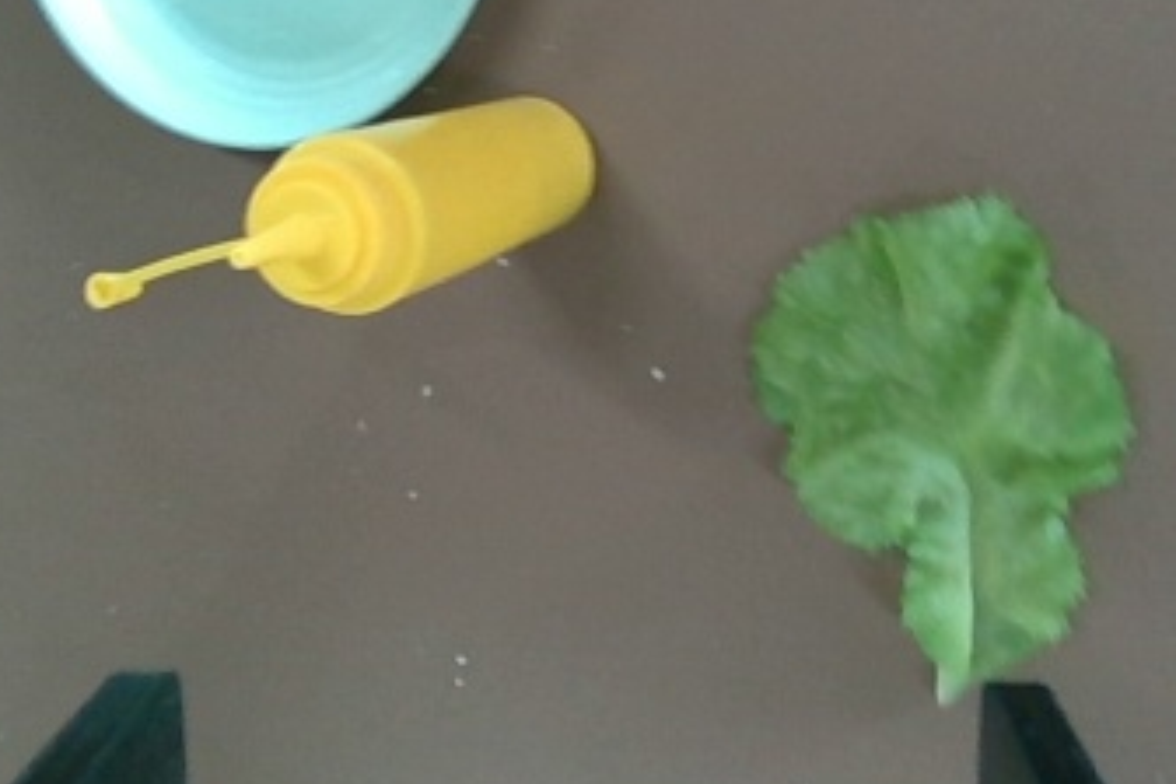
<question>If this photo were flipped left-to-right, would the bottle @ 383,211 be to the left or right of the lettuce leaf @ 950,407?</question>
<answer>Right.</answer>
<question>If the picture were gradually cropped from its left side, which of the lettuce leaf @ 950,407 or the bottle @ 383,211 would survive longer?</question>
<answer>The lettuce leaf.</answer>
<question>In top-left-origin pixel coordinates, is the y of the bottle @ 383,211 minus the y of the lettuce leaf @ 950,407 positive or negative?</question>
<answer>Negative.</answer>
